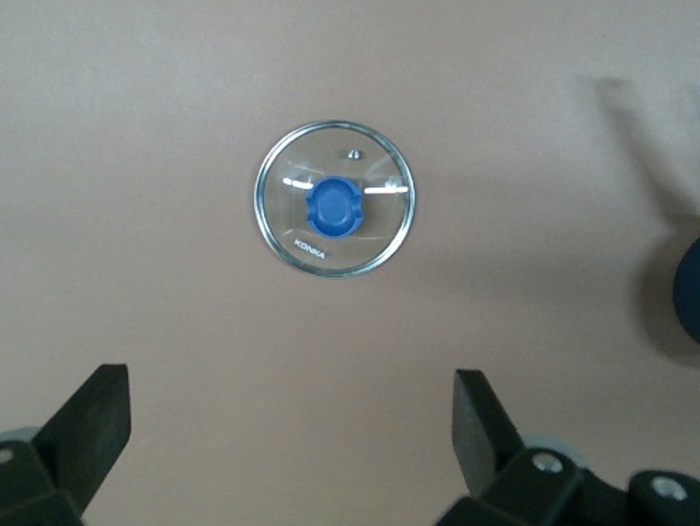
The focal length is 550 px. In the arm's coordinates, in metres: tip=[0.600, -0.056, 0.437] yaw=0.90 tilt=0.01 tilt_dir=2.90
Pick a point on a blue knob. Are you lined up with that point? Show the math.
Blue knob: pixel (332, 201)
Going straight down, the gripper lands at: (318, 224)
Gap right in the image ≈ 0.015 m
Gap up in the image ≈ 0.023 m
Image right, in the arm's axes = (cos(yaw), sin(yaw)) = (cos(0.90), sin(0.90)) = (0.622, 0.783)
Image up, in the arm's axes = (-sin(yaw), cos(yaw)) = (-0.783, 0.622)
Move = gap right * image right + gap up * image up = 0.015 * (0.622, 0.783) + 0.023 * (-0.783, 0.622) = (-0.009, 0.026) m
Target = tip + move = (0.600, -0.056) + (-0.009, 0.026) = (0.591, -0.030) m
Length of the move = sqrt((-0.009)^2 + 0.026^2) = 0.028 m
Lined up (within 0.02 m)? 0.028 >= 0.02, so no
